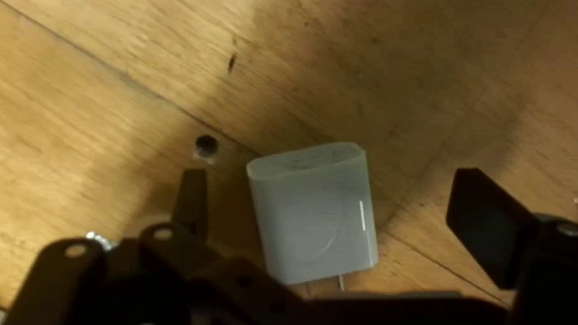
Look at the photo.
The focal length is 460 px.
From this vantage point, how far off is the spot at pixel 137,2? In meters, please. 0.165 meters
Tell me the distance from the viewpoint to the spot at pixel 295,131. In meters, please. 0.186 meters
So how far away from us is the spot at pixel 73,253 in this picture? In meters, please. 0.101 meters
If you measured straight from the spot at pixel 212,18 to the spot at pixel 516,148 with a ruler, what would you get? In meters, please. 0.135 meters
